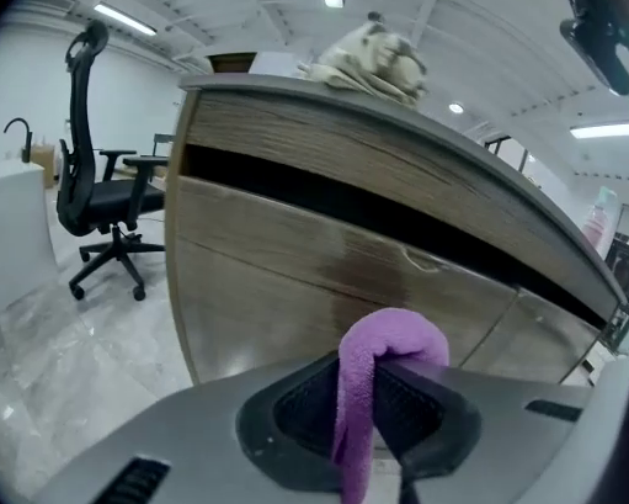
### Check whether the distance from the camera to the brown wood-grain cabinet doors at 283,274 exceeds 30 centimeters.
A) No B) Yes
A)

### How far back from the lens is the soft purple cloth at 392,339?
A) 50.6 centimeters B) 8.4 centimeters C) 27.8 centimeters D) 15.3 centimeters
B)

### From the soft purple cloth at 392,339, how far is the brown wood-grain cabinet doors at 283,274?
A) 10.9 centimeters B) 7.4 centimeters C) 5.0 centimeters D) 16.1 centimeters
A)

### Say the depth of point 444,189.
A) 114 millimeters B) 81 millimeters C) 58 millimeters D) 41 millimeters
A)

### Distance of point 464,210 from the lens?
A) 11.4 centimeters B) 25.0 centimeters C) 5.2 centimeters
A)

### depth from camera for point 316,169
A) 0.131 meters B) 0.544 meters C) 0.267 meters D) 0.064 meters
A)

